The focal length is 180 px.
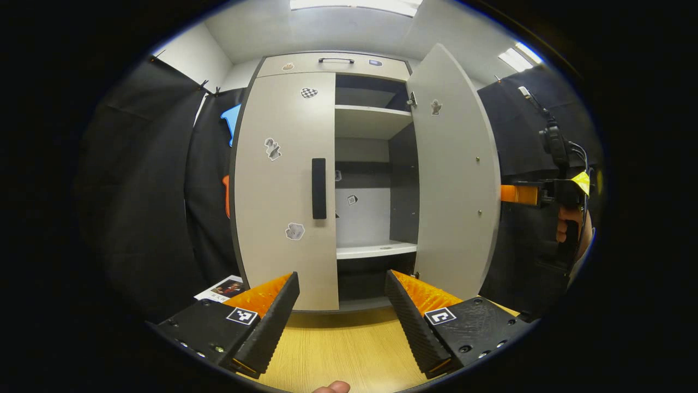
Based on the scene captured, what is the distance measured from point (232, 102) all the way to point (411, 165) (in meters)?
1.053

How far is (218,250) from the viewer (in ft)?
2.267

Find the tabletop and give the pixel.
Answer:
(338, 355)

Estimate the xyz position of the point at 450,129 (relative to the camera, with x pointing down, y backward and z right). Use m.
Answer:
(-0.164, -0.286, 0.210)

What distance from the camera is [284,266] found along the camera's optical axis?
375mm

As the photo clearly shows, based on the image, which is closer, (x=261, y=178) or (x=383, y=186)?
(x=261, y=178)

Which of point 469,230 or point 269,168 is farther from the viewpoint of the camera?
point 269,168

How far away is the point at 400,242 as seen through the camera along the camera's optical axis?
608mm

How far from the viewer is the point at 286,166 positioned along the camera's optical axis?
366 millimetres

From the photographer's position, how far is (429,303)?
0.083 meters

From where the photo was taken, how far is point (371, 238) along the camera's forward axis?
0.712 metres

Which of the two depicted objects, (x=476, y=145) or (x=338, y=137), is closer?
(x=476, y=145)

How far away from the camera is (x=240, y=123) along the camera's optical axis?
34.0 cm

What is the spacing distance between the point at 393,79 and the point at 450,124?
28.4 centimetres

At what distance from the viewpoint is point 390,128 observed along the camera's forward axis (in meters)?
0.530

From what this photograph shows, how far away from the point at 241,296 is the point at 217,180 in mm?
864

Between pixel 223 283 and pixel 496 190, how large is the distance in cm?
83.9

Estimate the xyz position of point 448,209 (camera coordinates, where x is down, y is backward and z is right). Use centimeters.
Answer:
(2.3, -32.6, 21.4)
